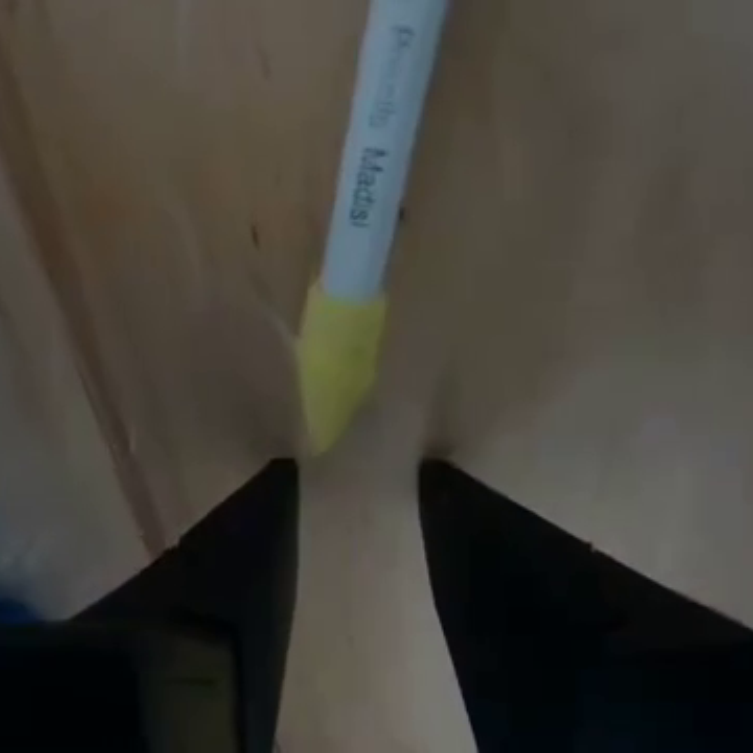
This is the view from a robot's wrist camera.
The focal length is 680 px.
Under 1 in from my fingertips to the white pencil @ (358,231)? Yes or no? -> No.
